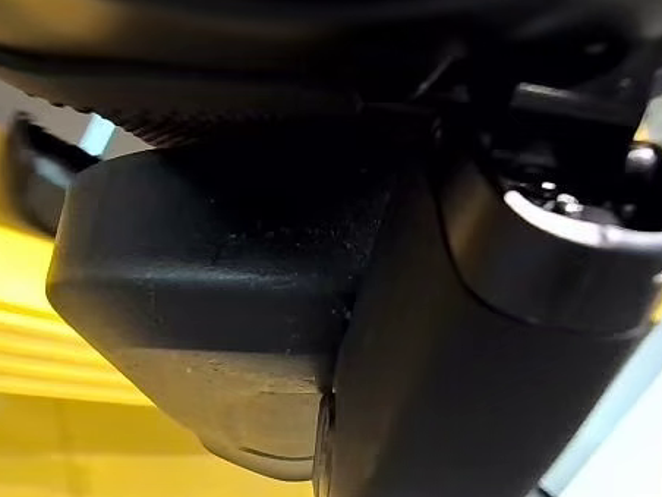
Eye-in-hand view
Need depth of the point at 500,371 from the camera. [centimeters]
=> 6.9 cm
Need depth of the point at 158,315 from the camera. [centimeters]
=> 8.2 cm
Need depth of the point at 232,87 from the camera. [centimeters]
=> 5.6 cm
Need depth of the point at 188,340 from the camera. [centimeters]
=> 8.6 cm
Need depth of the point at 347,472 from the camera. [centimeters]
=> 9.3 cm
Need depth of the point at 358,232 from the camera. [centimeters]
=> 7.7 cm
